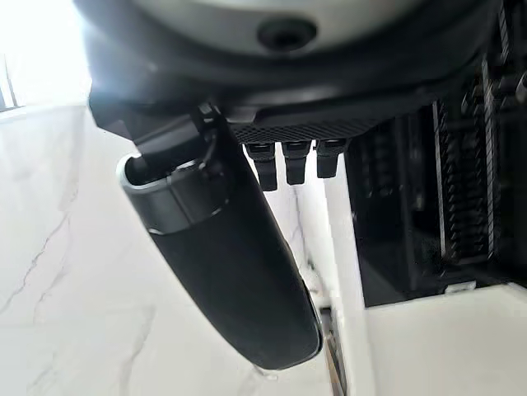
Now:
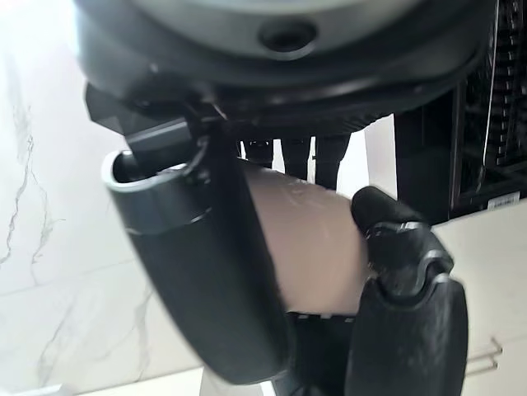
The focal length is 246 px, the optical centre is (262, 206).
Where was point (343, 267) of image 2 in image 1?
hidden
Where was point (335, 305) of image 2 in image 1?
hidden
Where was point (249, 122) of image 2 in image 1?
on the gripper
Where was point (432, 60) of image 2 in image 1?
on the gripper
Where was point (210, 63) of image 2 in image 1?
on the gripper
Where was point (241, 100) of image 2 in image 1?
on the gripper
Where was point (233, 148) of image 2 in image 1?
on the gripper
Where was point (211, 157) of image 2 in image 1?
on the gripper
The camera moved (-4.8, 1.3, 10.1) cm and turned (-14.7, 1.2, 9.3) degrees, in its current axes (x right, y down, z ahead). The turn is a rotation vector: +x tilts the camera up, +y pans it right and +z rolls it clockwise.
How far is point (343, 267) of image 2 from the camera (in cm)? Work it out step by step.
In image 1: hidden, so can't triangulate
Depth by eye ~ 11.0 cm
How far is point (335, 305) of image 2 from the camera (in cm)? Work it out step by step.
In image 1: hidden, so can't triangulate
Depth by eye ~ 11.0 cm
